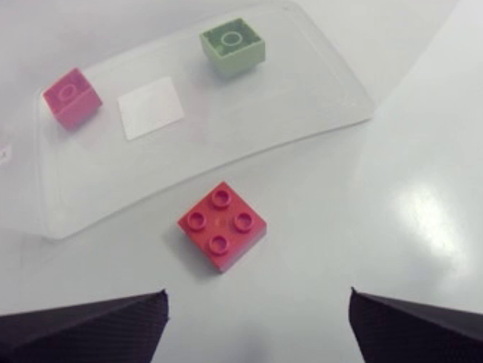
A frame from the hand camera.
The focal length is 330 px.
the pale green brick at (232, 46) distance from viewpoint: 18.7 centimeters
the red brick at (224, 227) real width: 3.2 centimeters
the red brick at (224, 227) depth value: 15.6 centimeters
